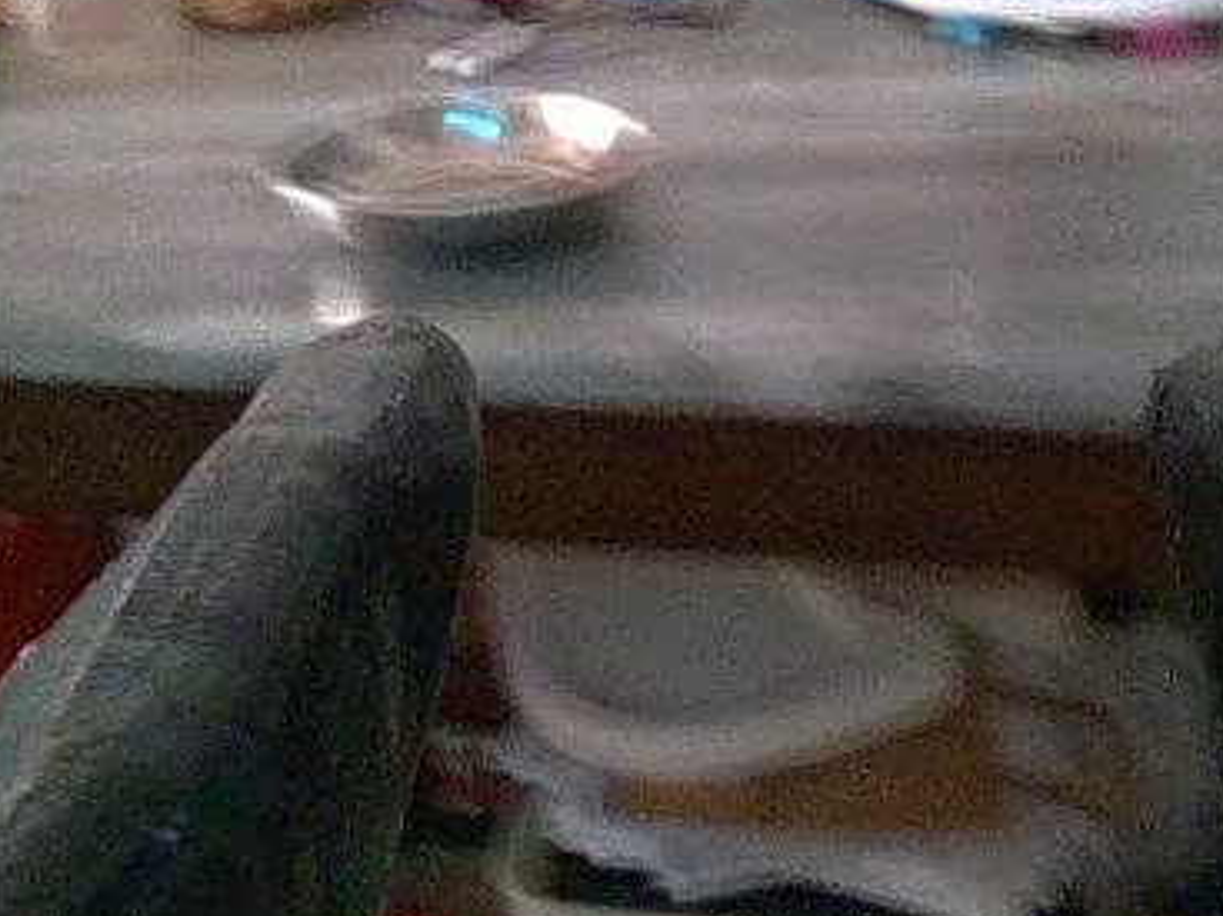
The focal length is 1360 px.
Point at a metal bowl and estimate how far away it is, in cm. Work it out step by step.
Location: (454, 164)
Opposite edges: (268, 168), (638, 168)
Size in the image = 638 − 268 = 370 px
Physical size ≈ 13.7 cm
Depth = focal length × physical size / size in the image = 1360 × 13.7 / 370 = 50.4 cm
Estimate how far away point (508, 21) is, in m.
0.769
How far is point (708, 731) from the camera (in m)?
0.830
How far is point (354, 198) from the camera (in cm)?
50.8
